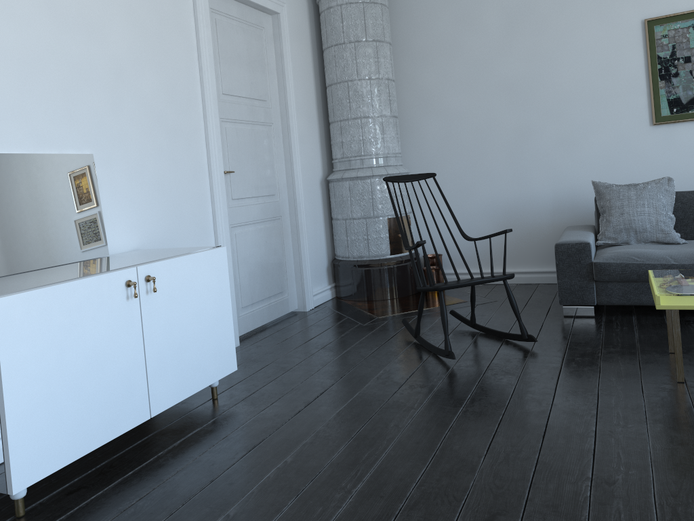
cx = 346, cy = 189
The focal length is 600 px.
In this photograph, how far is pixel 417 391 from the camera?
9.04 ft

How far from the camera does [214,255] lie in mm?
2842

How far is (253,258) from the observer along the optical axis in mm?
4230

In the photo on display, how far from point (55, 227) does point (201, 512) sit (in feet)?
4.69

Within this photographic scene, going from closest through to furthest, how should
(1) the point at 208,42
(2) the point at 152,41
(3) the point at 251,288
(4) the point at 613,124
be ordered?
(2) the point at 152,41 < (1) the point at 208,42 < (3) the point at 251,288 < (4) the point at 613,124

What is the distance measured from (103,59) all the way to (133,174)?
603 mm

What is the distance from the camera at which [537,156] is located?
4.96m

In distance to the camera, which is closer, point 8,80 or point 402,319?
point 8,80

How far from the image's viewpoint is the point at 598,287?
3.75 meters

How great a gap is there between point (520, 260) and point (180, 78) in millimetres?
3147

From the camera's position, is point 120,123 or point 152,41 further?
point 152,41

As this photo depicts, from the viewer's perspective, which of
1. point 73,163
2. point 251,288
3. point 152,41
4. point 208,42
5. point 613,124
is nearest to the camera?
point 73,163

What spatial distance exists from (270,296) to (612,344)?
2315mm

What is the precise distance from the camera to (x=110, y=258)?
6390mm

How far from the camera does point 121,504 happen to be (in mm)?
1973

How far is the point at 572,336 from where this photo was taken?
3.40 m

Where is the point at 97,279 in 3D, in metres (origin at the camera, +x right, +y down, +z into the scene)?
(-0.92, 0.33, 2.20)

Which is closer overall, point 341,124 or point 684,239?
point 684,239

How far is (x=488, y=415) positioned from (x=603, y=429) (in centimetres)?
43

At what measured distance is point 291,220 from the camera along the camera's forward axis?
4724mm

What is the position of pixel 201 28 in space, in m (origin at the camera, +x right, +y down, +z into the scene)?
(-0.92, -1.01, 3.76)

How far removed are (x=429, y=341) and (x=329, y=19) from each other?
2.83m

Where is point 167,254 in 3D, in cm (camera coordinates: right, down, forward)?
(-198, 71, 657)
